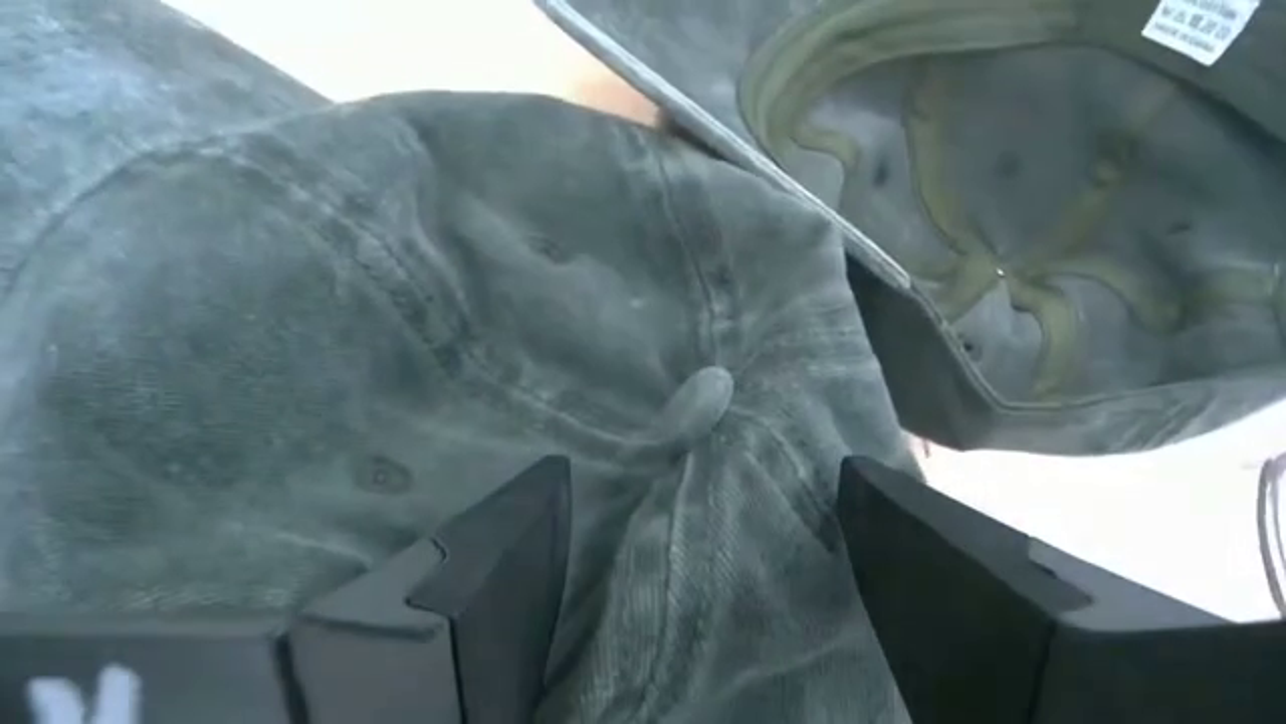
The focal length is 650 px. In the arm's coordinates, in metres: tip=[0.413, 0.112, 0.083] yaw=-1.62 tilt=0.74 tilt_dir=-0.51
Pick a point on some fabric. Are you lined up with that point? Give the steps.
Fabric: pixel (1041, 163)
Spot straight below the gripper: (707, 477)
Gap right in the image ≈ 0.199 m
Gap up in the image ≈ 0.151 m
Image right, in the arm's axes = (cos(yaw), sin(yaw)) = (cos(-1.62), sin(-1.62)) = (-0.049, -0.999)
Image up, in the arm's axes = (-sin(yaw), cos(yaw)) = (0.999, -0.049)
Move = gap right × image right + gap up × image up = 0.199 × (-0.049, -0.999) + 0.151 × (0.999, -0.049) = (0.141, -0.206) m
Target = tip + move = (0.413, 0.112) + (0.141, -0.206) = (0.554, -0.094) m
Length of the move = √(0.141² + (-0.206)²) = 0.250 m
Lined up (within 0.02 m)? 0.250 ≥ 0.02, so no
